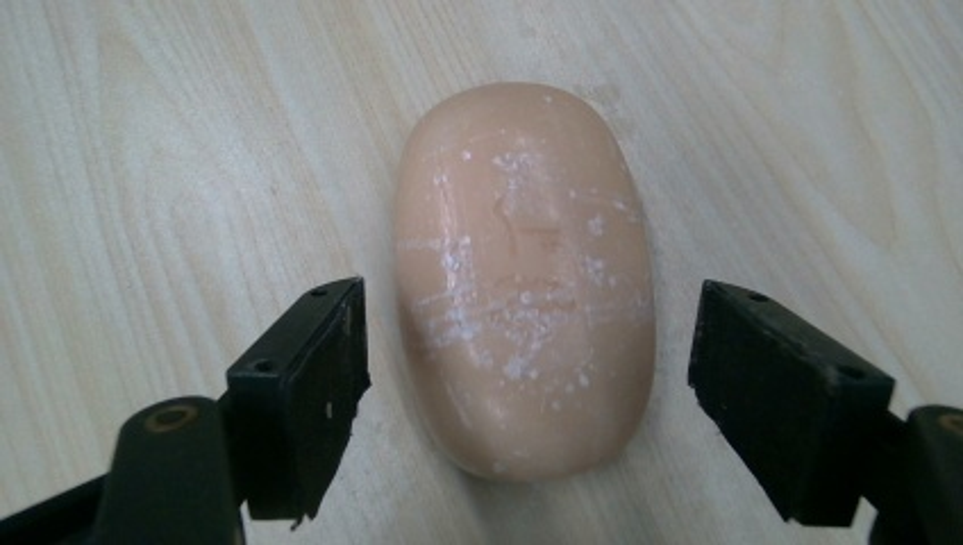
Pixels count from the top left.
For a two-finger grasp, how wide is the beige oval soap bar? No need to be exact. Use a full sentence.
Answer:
The estimated width of the beige oval soap bar is 6 centimetres.
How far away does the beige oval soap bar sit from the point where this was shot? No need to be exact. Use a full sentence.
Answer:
The z-distance from the camera to the beige oval soap bar is 10 centimetres.
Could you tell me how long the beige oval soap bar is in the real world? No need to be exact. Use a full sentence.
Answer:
From one end to the other, the beige oval soap bar is roughly 9 centimetres.
